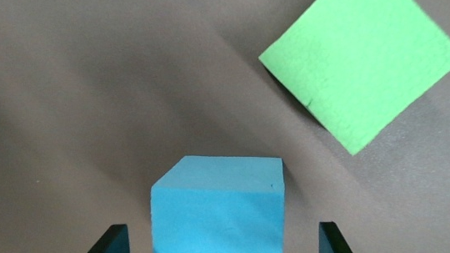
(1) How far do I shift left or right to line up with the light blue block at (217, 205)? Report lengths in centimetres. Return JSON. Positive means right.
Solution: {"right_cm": -0.2}
